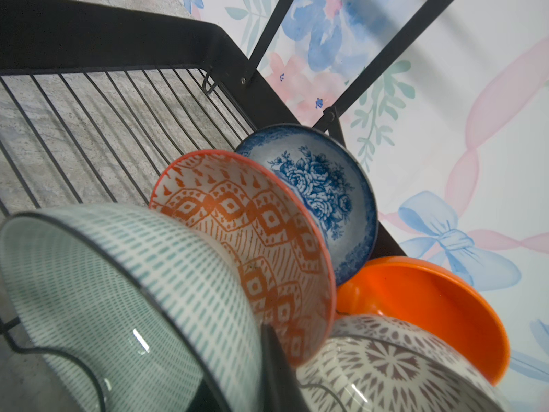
(1) Which one is deeper in the image, the spot at pixel column 110, row 26 or the spot at pixel column 500, row 198? Format: JSON
Solution: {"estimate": "spot at pixel column 500, row 198"}
(2) Camera-to-spot at pixel column 15, row 102 range, in centimetres? Format: JSON
Solution: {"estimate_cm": 14.8}
(3) Can you estimate how far the spot at pixel column 143, row 147 is from the spot at pixel column 500, row 198, in centimetres? Format: JSON
Solution: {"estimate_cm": 37.5}
(4) Tell me the distance between the camera and the spot at pixel column 143, row 147. Give it in centimetres. Format: JSON
Solution: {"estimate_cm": 20.0}
